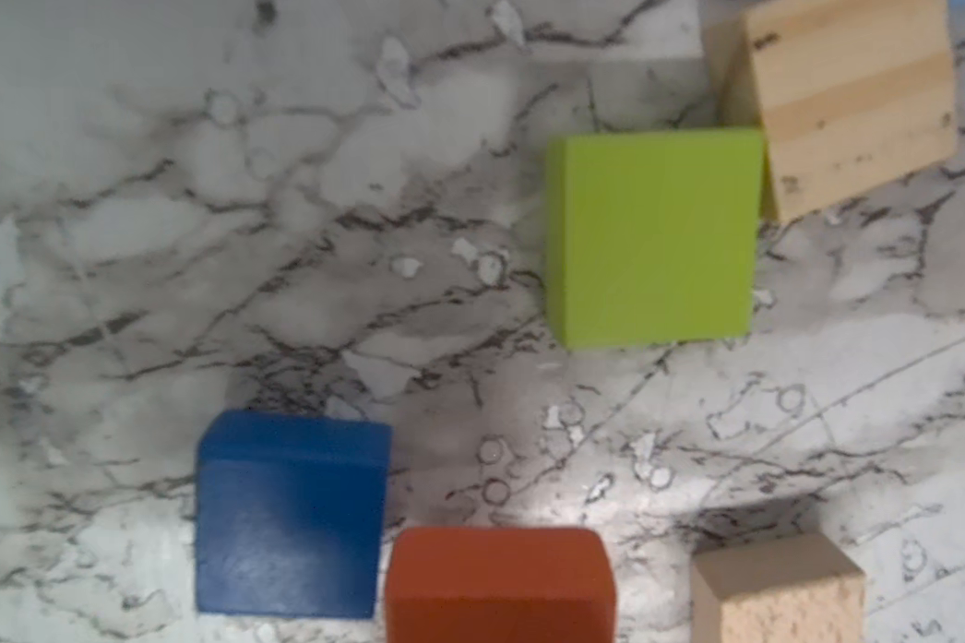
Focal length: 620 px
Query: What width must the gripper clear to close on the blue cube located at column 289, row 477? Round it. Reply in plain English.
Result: It's about 3 cm across.
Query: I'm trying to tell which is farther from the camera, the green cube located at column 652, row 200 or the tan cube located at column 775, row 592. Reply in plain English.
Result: The farther one is the tan cube.
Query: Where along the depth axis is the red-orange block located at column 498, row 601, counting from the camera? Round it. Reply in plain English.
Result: About 8 cm.
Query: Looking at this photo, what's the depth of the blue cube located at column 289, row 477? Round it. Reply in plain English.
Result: Roughly 10 cm.
